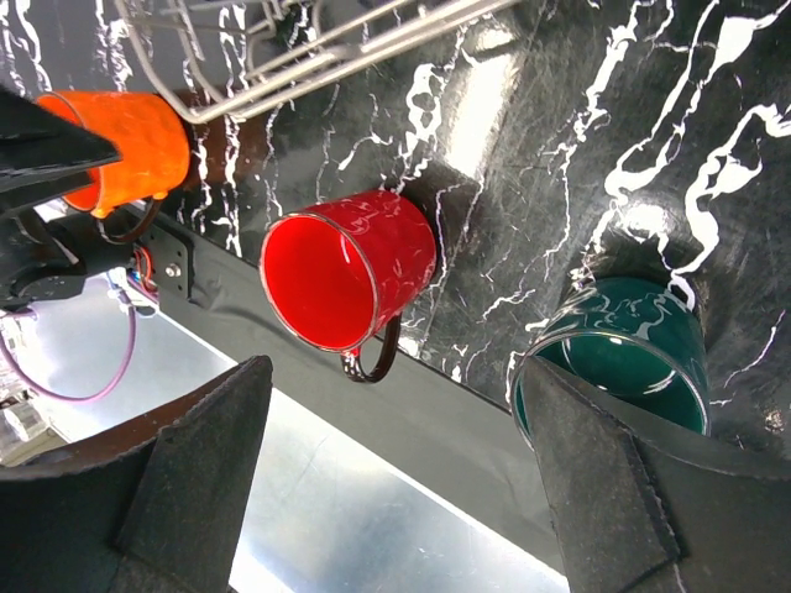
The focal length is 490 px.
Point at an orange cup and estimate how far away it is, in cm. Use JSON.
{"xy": [139, 122], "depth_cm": 38.1}
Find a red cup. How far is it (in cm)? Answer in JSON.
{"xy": [347, 262], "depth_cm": 36.0}
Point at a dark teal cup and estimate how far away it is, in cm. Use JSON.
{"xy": [622, 332], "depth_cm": 21.1}
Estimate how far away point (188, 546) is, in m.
0.09
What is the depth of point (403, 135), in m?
0.32
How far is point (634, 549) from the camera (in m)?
0.08
